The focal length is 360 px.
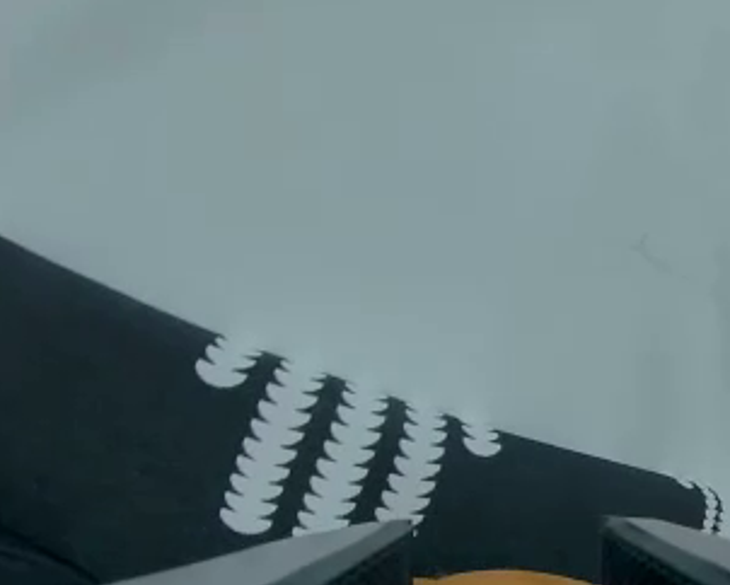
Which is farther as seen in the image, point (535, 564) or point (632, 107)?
point (632, 107)

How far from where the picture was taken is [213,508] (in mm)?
310

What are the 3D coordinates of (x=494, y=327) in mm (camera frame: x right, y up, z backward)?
(142, -38, -389)

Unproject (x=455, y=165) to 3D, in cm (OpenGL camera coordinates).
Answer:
(8.8, 13.6, -37.5)

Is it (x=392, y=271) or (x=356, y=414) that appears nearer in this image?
(x=356, y=414)

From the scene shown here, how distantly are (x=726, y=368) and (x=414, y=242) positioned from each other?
1.749ft

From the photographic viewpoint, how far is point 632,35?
0.339 m

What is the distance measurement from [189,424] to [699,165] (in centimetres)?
66.4

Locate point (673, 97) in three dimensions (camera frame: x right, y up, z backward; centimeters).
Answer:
(37.0, 28.2, -34.2)

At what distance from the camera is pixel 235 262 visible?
1.298 feet

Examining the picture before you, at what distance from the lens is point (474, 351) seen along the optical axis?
1.290 ft

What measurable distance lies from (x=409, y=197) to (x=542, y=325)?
20.8 cm

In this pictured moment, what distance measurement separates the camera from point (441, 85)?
367mm

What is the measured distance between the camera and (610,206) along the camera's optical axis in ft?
1.202

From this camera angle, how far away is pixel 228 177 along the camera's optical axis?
38.8 centimetres

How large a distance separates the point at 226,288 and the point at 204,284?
0.024m

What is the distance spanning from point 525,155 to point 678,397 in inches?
16.53

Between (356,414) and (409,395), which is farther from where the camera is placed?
(409,395)

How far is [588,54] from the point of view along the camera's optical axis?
348 mm

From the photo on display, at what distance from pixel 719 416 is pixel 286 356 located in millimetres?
669

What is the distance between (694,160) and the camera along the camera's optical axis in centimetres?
34.8
